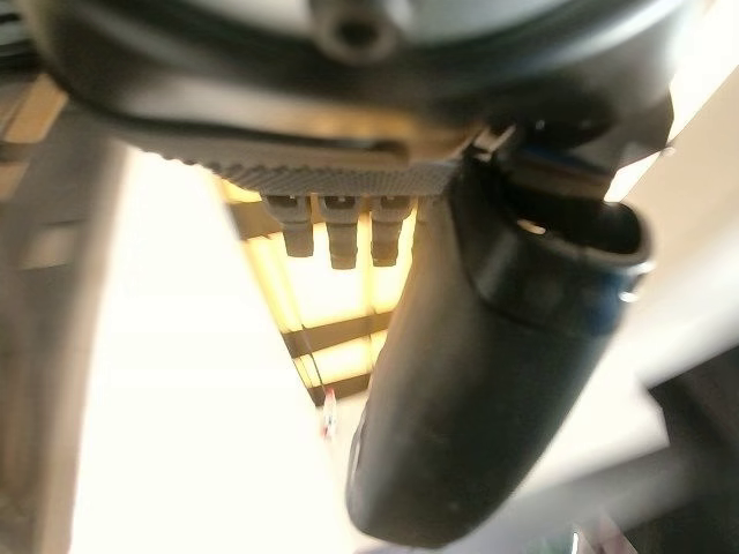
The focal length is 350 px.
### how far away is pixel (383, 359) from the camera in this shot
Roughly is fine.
Approximately 0.08 meters.

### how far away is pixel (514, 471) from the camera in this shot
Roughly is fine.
Approximately 0.08 meters.

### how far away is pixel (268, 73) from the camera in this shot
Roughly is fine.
Approximately 0.05 meters.

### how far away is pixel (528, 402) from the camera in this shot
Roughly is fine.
Approximately 0.06 meters.

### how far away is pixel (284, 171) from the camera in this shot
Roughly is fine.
Approximately 0.07 meters.

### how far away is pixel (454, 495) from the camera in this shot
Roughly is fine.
Approximately 0.08 meters.

